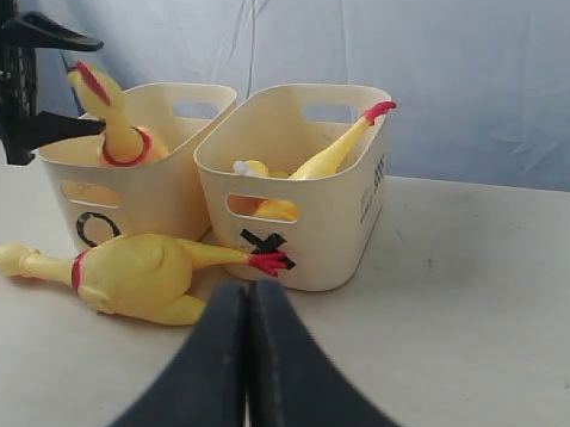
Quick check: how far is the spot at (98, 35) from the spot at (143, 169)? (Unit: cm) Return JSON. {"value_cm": 67.0}
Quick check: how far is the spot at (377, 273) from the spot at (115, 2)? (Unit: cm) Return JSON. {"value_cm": 75.4}
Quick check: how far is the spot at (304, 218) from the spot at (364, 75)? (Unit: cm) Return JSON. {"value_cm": 41.9}
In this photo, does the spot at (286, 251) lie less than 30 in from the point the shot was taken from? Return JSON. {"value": true}
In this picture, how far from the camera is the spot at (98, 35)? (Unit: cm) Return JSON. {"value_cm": 114.2}
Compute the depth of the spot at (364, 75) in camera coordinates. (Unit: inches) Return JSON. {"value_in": 35.8}
